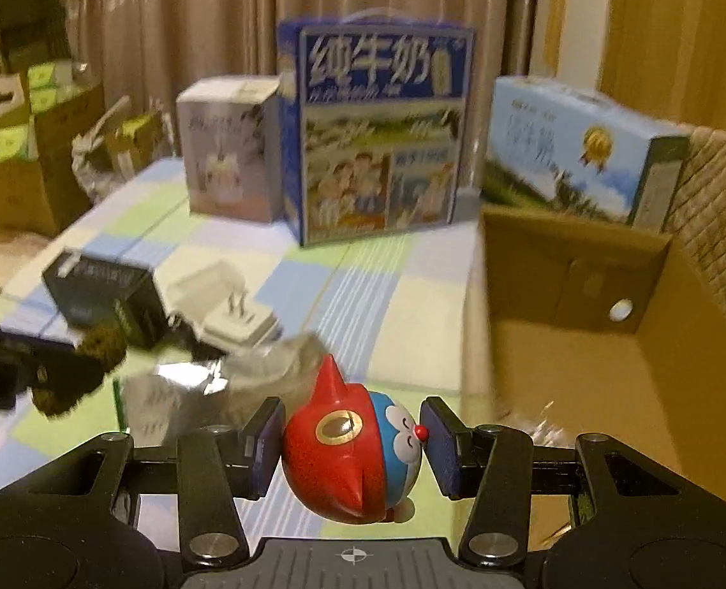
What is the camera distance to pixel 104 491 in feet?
0.210

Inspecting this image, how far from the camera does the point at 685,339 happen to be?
14.63 inches

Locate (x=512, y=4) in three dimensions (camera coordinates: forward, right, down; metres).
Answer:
(1.226, 0.466, -0.893)

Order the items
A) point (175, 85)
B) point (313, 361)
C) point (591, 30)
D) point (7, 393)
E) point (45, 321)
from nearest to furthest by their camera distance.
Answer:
1. point (7, 393)
2. point (313, 361)
3. point (45, 321)
4. point (591, 30)
5. point (175, 85)

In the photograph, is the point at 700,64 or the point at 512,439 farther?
the point at 700,64

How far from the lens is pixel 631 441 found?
1.208 ft

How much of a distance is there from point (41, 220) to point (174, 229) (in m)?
0.831

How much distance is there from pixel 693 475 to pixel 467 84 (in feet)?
1.656

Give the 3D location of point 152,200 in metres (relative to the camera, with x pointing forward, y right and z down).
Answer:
(0.710, -0.339, -0.152)

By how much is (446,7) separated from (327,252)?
3.713 ft

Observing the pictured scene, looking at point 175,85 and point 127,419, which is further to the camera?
point 175,85

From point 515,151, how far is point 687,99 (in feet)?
1.088

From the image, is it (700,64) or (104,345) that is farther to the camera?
(700,64)

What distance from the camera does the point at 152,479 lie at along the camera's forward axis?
0.269 ft

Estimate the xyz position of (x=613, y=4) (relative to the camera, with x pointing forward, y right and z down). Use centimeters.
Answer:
(55.7, 38.5, -44.2)

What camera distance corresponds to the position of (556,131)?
1.897 ft

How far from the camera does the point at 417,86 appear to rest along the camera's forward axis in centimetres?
53.3

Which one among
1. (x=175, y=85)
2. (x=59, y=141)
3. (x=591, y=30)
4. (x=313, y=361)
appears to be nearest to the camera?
(x=313, y=361)

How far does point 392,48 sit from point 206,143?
0.911 ft

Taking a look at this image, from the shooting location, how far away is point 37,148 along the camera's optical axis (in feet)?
3.348

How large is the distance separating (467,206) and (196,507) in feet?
2.340

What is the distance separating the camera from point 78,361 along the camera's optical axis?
0.174 meters

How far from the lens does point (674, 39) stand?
556 mm
